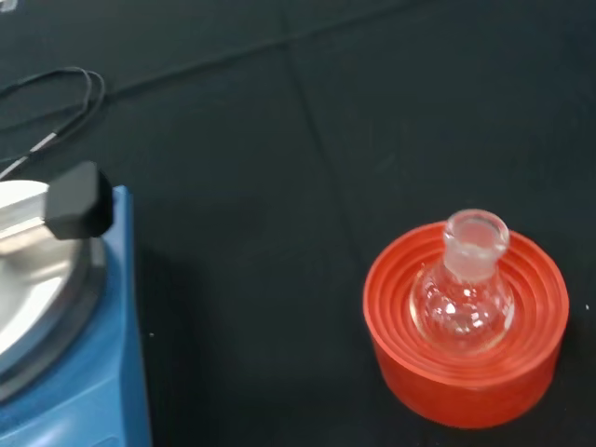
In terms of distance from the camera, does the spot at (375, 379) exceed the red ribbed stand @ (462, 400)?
Yep
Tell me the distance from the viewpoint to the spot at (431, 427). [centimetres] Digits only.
28.9
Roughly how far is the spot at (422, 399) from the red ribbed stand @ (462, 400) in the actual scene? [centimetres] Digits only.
2.2
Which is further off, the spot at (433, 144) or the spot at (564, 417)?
spot at (433, 144)
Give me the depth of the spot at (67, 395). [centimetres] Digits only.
27.5
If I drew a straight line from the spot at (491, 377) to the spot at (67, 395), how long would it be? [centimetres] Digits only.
19.7
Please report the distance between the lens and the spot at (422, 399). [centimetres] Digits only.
27.5
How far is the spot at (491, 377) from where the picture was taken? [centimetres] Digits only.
25.0
